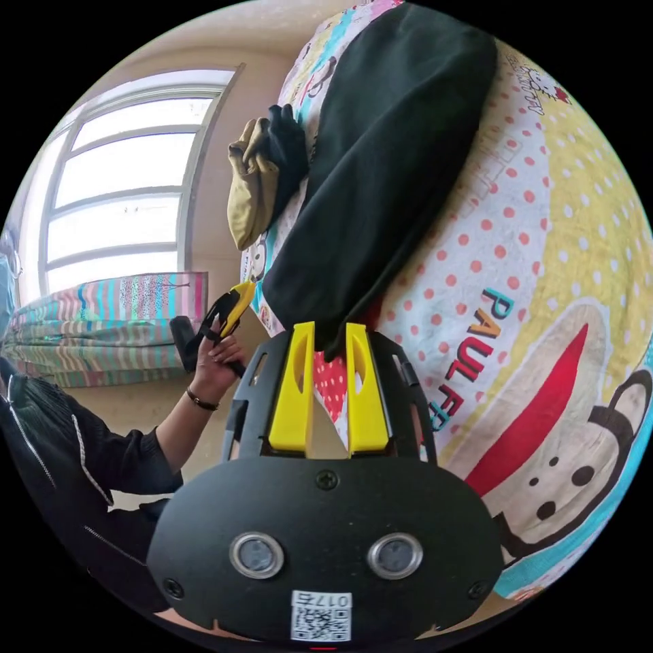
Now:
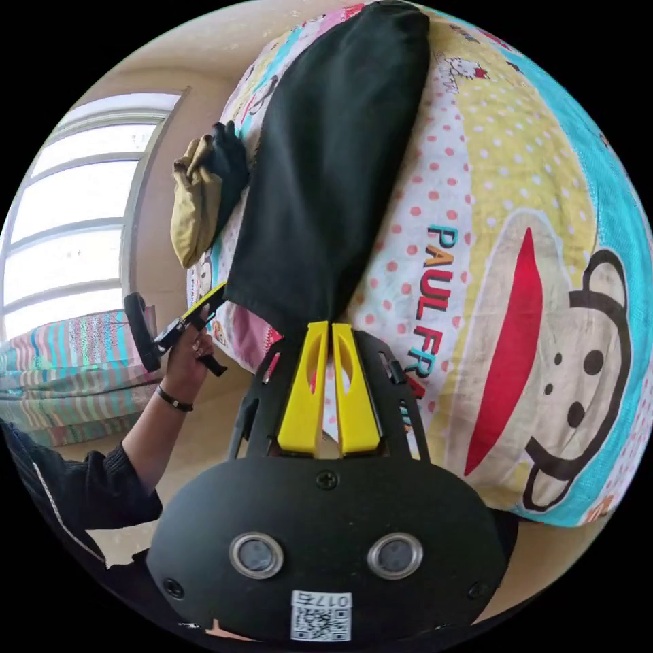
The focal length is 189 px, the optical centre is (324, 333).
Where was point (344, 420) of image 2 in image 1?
moved
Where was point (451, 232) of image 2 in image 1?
[507, 303]
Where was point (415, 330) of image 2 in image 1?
[441, 387]
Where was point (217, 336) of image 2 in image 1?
[264, 320]
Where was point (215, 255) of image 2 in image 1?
[271, 241]
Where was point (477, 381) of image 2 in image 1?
[477, 451]
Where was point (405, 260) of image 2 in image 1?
[451, 318]
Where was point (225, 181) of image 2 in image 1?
[282, 171]
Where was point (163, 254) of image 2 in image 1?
[221, 225]
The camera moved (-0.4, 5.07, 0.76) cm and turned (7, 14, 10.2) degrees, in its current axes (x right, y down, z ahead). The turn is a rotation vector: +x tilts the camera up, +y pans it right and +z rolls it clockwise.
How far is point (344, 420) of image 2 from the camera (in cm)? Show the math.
Match in image 1: it moved, so can't triangulate
Estimated depth ≈ 6.7 cm
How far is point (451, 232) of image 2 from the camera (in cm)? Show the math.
Match in image 1: (507, 303)
Lens distortion: too large to triangulate
Estimated depth ≈ 11.4 cm
